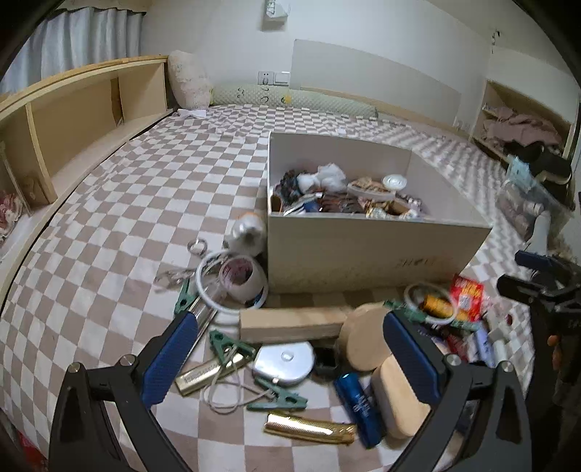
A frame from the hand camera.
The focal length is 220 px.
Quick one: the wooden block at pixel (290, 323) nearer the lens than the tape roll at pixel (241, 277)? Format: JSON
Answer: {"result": true}
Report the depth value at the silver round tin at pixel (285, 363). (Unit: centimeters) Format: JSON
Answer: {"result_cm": 18.3}
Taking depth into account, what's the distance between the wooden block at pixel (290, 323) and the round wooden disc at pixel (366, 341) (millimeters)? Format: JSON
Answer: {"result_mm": 74}
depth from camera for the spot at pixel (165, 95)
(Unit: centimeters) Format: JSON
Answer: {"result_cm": 68.3}
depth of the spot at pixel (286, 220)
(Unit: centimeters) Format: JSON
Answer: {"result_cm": 18.5}
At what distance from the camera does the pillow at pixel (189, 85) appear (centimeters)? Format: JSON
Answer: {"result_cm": 68.4}
